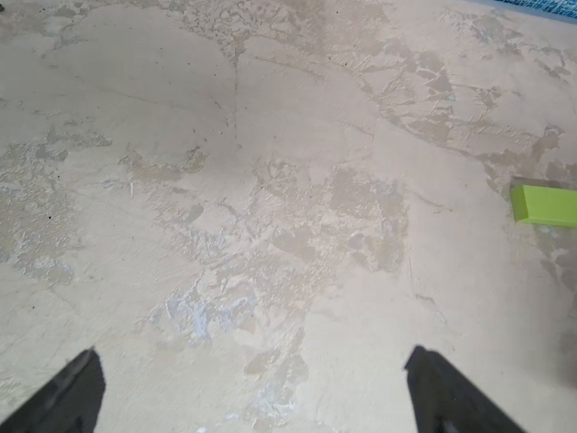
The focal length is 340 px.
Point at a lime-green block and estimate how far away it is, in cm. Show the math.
Pixel: (550, 206)
Edge pixels: (547, 225), (551, 187)
Apparent size = sqrt((551 - 547)^2 + (225 - 187)^2) = 38 px
True size: about 3.4 cm
Distance = focal length * true size / apparent size = 340 * 3.4 / 38 = 30.4 cm
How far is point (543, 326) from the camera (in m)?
0.29
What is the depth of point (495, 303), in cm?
28.7
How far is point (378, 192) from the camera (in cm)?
30.2
